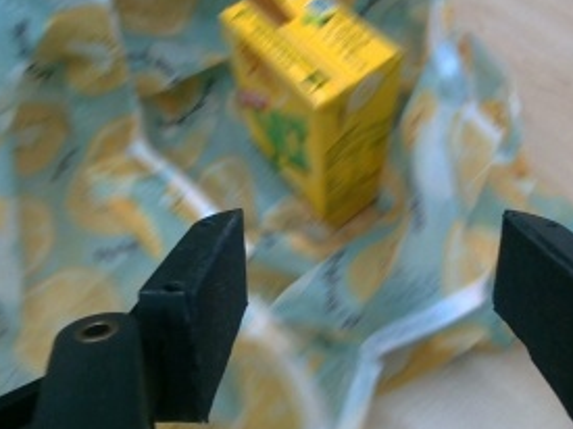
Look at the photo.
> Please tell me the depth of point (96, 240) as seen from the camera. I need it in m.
Roughly 0.245 m.
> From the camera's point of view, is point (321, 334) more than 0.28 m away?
No.
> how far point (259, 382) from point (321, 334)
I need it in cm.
Roughly 3.4 cm.
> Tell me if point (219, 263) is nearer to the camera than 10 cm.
Yes.
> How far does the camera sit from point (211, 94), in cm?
Roughly 27.6 cm.
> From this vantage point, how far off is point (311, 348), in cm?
Roughly 20.4 cm.
